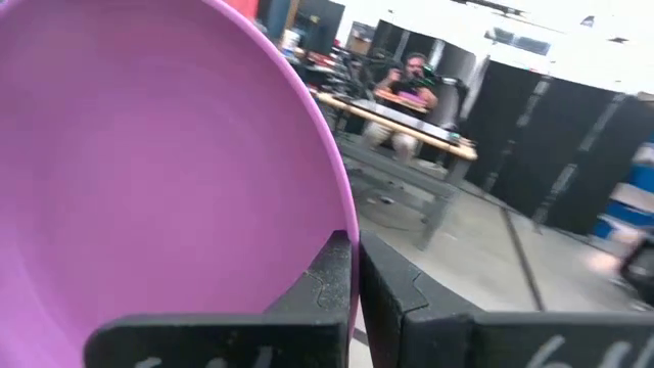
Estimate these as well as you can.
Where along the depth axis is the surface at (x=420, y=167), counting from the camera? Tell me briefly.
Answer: 307 cm from the camera.
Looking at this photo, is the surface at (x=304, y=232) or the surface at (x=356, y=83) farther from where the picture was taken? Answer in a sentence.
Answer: It's the surface at (x=356, y=83).
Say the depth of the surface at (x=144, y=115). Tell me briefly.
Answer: Looks like 14 cm.
